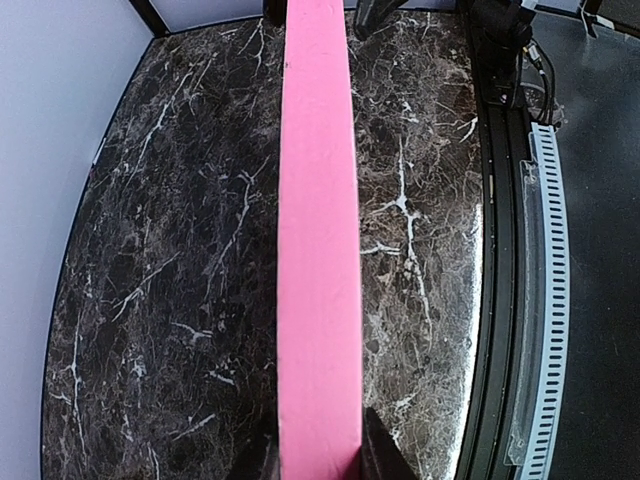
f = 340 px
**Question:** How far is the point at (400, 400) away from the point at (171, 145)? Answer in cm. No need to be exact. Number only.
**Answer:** 54

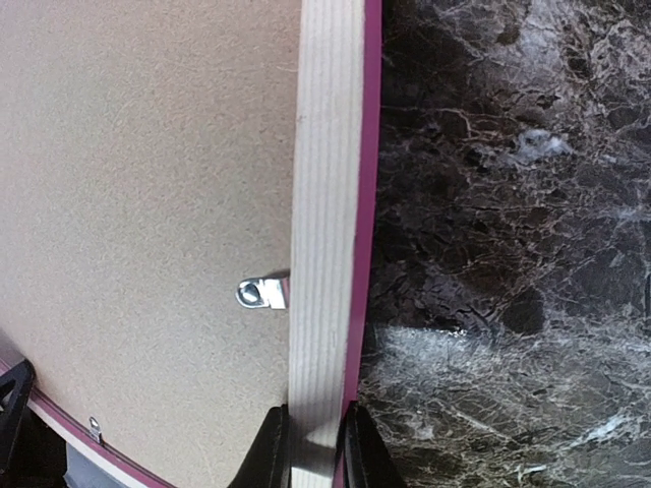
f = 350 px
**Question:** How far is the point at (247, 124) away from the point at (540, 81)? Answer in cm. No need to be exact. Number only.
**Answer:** 9

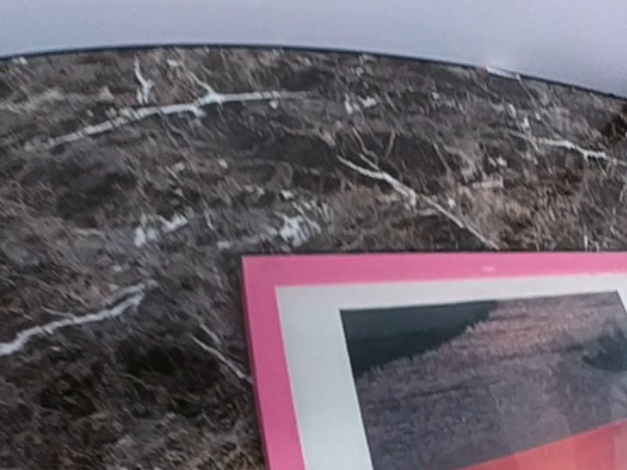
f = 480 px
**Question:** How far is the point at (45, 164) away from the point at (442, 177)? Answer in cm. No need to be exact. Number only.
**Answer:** 36

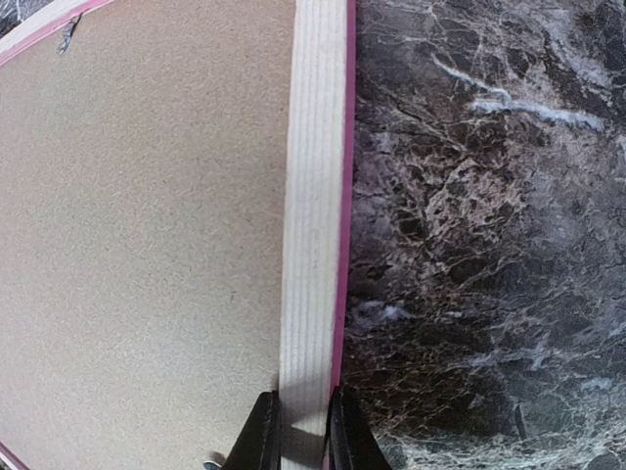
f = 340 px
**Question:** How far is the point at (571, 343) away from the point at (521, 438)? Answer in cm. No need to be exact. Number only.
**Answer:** 4

